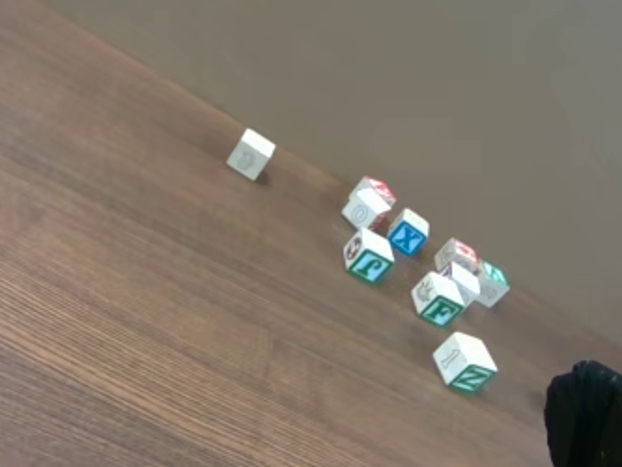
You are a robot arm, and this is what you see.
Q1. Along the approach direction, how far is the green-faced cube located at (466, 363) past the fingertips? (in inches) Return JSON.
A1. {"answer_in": 10.8}

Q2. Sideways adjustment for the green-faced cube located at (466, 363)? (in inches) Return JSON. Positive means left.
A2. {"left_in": -5.6}

